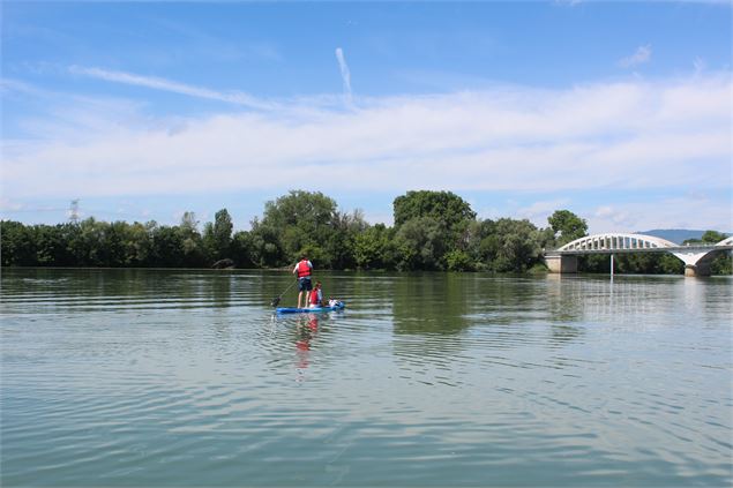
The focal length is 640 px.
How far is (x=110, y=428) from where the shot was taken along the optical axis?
9867 millimetres

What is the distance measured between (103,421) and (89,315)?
1753cm

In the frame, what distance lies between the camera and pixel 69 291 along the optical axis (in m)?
42.7

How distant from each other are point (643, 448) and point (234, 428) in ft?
20.1

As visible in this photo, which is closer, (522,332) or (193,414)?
(193,414)

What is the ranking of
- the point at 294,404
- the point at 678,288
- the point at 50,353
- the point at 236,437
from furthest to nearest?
the point at 678,288, the point at 50,353, the point at 294,404, the point at 236,437

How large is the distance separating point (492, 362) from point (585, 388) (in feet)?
10.1

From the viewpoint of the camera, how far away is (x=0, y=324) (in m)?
22.2

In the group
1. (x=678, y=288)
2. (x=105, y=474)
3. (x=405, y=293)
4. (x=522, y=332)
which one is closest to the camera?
(x=105, y=474)

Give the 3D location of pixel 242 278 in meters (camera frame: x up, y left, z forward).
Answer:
(-3.98, 14.18, 73.88)

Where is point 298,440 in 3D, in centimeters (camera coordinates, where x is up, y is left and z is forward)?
(-288, 100, 944)

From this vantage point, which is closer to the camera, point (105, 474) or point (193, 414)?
point (105, 474)

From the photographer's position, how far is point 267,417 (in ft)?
34.8

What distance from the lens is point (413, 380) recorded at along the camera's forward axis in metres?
13.7

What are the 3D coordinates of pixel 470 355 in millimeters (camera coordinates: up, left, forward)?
(-2967, -2753, 17047)

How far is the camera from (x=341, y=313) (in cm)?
2905

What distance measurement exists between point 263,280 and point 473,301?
1303 inches

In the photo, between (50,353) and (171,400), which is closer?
(171,400)

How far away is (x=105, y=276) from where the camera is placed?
71500 mm

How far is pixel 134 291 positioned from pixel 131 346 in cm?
2768

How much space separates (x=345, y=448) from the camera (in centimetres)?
913

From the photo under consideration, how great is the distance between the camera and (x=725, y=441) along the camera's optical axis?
993cm

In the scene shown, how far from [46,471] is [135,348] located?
31.3 ft
